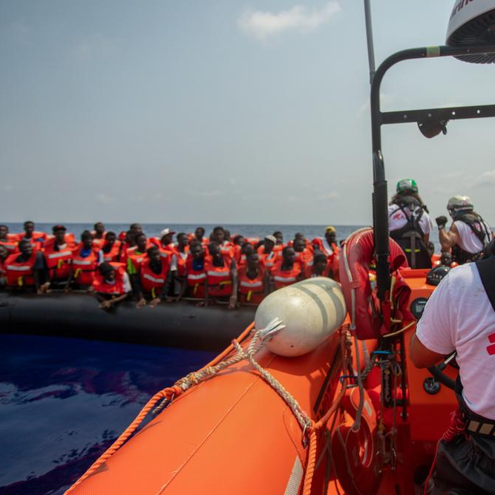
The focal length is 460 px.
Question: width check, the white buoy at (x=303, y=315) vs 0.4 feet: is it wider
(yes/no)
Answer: yes

